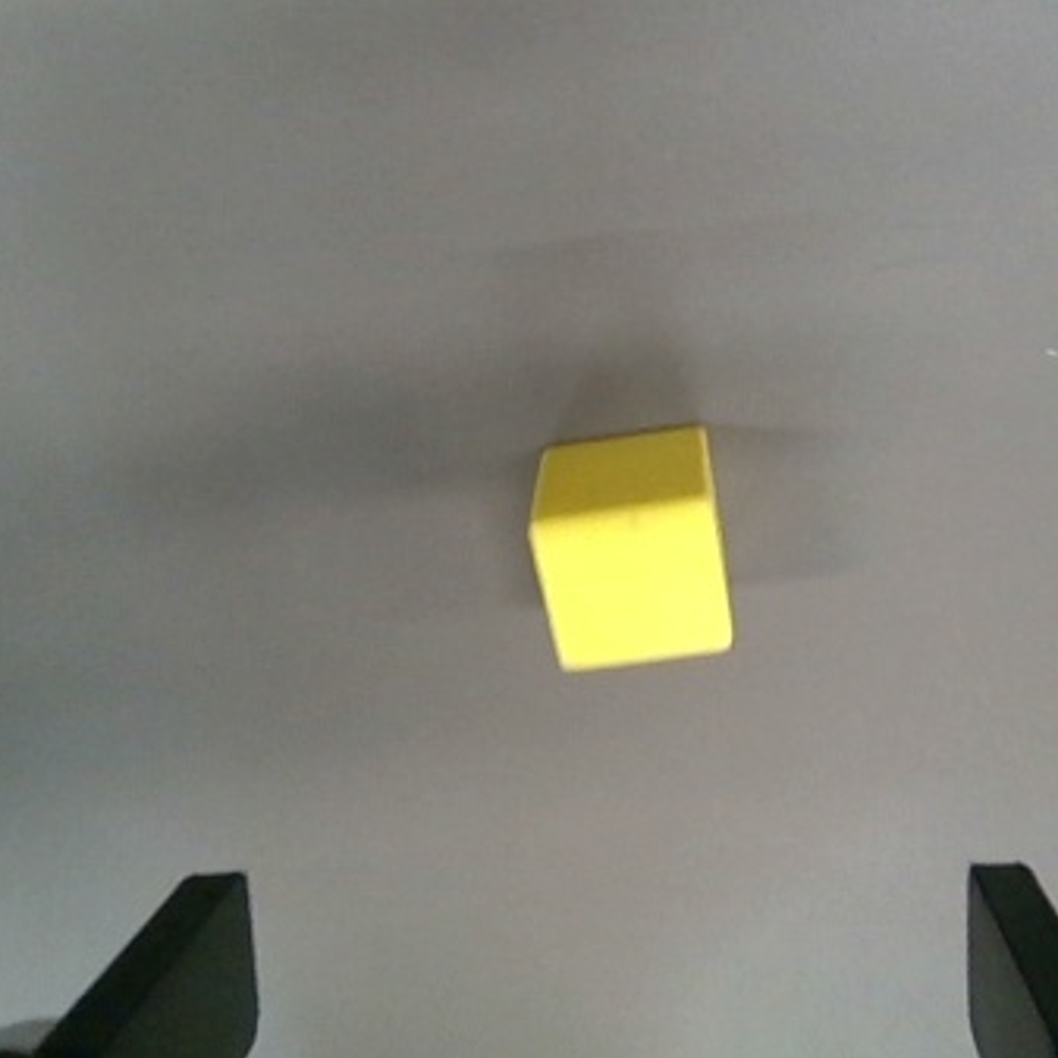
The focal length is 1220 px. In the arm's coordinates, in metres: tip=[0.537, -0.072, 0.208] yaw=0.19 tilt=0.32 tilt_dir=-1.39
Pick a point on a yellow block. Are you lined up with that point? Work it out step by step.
Yellow block: at (626, 513)
Where the gripper would land: (647, 352)
Error right in the image ~ -0.004 m
Error up in the image ~ -0.029 m
Image right, in the arm's axes = (cos(yaw), sin(yaw)) = (cos(0.19), sin(0.19)) = (0.982, 0.189)
Image up, in the arm's axes = (-sin(yaw), cos(yaw)) = (-0.189, 0.982)
Move = error right * image right + error up * image up = -0.004 * (0.982, 0.189) + (-0.029) * (-0.189, 0.982) = (0.002, -0.029) m
New position = tip + move = (0.537, -0.072) + (0.002, -0.029) = (0.539, -0.101) m
Length of the move = sqrt(0.002**2 + (-0.029)**2) = 0.029 m
Lined up (within 0.02 m)? 0.029 >= 0.02, so no
